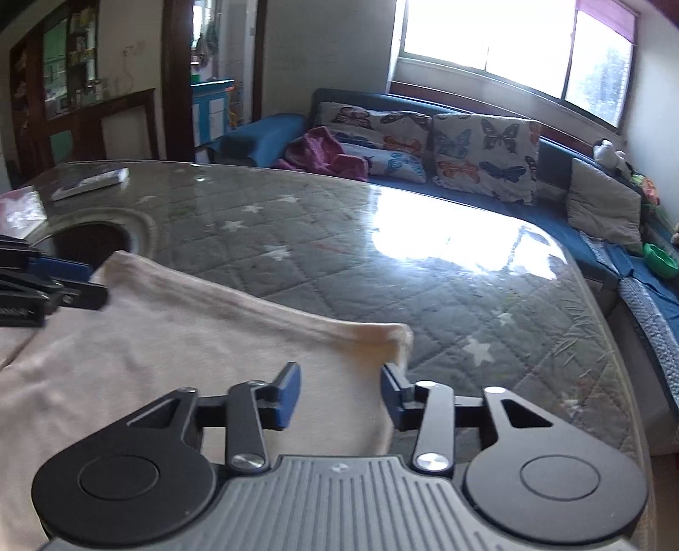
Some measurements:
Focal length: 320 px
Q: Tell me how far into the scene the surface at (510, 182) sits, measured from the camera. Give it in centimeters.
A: 140.4 cm.
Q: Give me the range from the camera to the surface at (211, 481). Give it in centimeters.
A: 4.8 cm.
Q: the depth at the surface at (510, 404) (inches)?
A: 3.1 in.
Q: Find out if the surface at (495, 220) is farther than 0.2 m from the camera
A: Yes.
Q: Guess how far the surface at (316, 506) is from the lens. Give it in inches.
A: 1.8 in.
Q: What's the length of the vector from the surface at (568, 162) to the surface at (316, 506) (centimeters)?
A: 203.0 cm.
